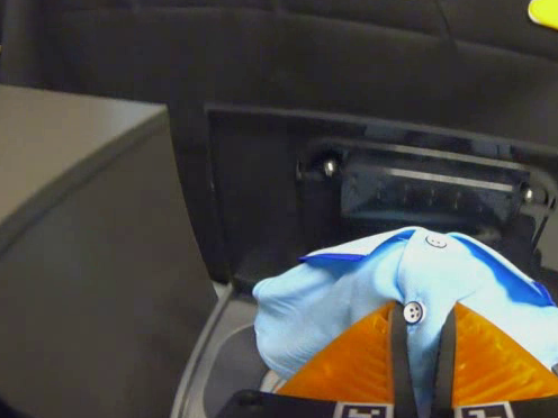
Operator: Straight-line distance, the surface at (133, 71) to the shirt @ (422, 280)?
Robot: 87.4 cm
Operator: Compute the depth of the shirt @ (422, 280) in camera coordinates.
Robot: 13.5 cm
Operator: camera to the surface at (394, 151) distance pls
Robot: 23.4 cm
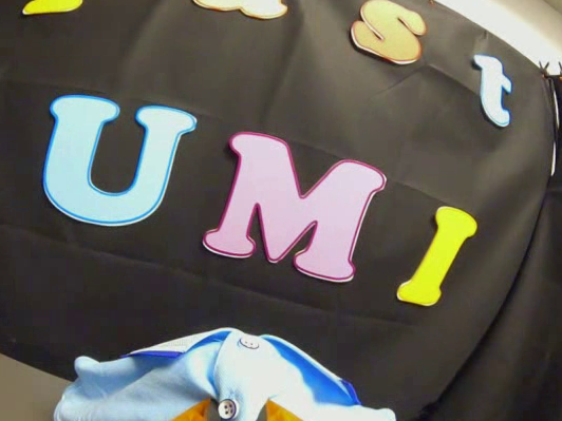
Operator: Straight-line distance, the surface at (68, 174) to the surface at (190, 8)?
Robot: 50.6 cm
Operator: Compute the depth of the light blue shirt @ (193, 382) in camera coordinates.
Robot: 12.3 cm
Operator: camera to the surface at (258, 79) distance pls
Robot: 69.9 cm
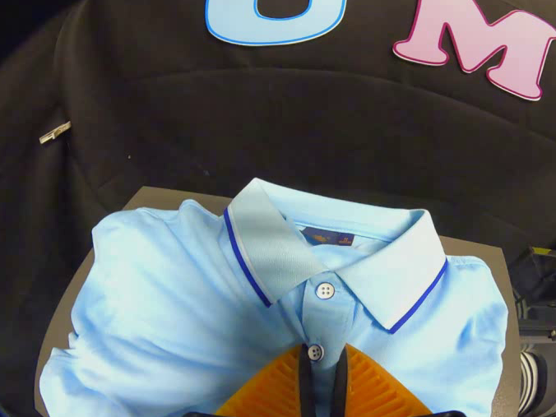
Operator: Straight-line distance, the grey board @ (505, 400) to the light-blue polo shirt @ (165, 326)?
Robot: 25.6 cm
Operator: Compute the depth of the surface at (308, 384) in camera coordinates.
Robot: 8.8 cm
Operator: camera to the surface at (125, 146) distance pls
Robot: 74.3 cm
